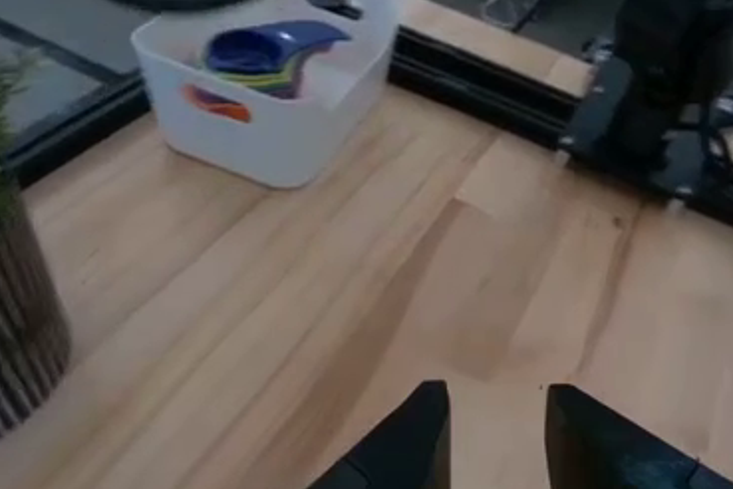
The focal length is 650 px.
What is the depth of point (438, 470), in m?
0.078
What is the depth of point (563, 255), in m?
0.496
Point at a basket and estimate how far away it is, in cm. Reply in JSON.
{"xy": [279, 134], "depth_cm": 44.3}
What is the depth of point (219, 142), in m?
0.466
